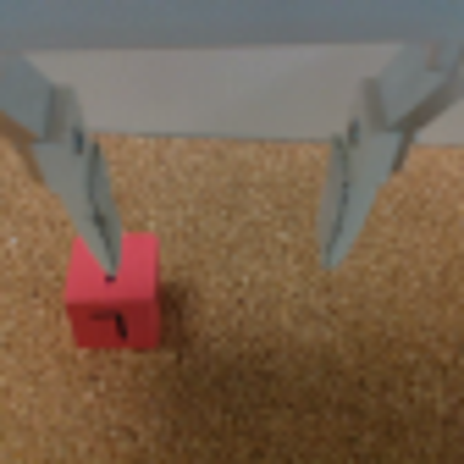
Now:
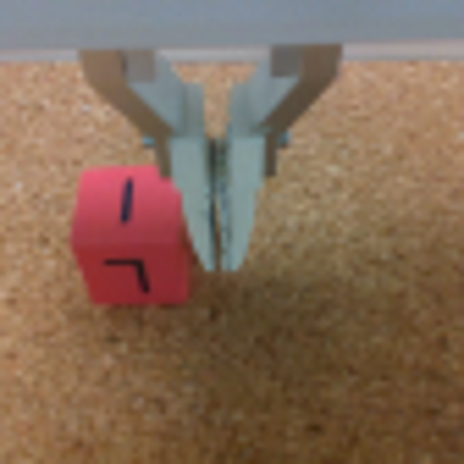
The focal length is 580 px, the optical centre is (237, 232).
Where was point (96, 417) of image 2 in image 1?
[78, 443]
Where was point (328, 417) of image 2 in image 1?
[269, 444]
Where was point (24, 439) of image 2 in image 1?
[18, 462]
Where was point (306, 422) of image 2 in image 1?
[251, 448]
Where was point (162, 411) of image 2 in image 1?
[134, 439]
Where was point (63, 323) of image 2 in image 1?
[51, 364]
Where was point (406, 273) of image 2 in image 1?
[337, 325]
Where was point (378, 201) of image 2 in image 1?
[317, 264]
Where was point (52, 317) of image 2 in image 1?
[41, 359]
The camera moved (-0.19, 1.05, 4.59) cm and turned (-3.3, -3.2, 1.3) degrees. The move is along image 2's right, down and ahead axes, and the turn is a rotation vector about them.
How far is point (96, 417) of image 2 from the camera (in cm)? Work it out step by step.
Match in image 1: (78, 443)
Lens distortion: small
Corrected for the turn = (78, 443) rotated by (3.3, 3.2, -1.3) degrees = (119, 406)
Shift in x = 119 − 96 = 23 px
Pixels from centre = 119 − 237 = -118 px
Depth = (focal length × move right − pixels from centre × move ahead) / shift = (580 × (-0.19) − (-118) × 4.59) / 23 = (-110.2 − (-541.62)) / 23 = 431.42 / 23 = 18.8 cm
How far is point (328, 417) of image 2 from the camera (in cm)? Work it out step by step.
Match in image 1: (269, 444)
Lens distortion: small
Corrected for the turn = (269, 444) rotated by (3.3, 3.2, -1.3) degrees = (305, 407)
Shift in x = 305 − 328 = -23 px
Pixels from centre = 305 − 237 = 68 px
Depth = (focal length × move right − pixels from centre × move ahead) / shift = (580 × (-0.19) − 68 × 4.59) / (-23) = (-110.2 − 312.12) / (-23) = -422.32 / (-23) = 18.4 cm
